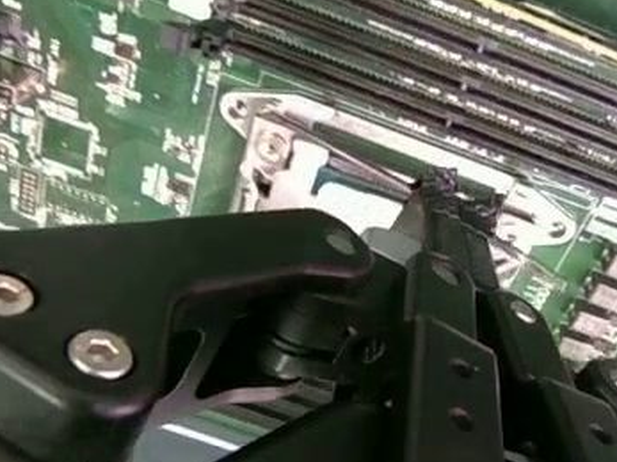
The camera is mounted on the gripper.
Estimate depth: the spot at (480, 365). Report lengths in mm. Looks like 92 mm.
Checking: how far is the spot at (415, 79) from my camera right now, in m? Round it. About 0.18 m.
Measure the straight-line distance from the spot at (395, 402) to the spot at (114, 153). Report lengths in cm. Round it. It's about 15 cm.
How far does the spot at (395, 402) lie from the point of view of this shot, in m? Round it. Depth: 0.08 m.
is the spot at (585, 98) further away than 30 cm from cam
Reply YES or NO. NO
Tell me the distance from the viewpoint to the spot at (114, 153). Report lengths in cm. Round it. 21 cm.
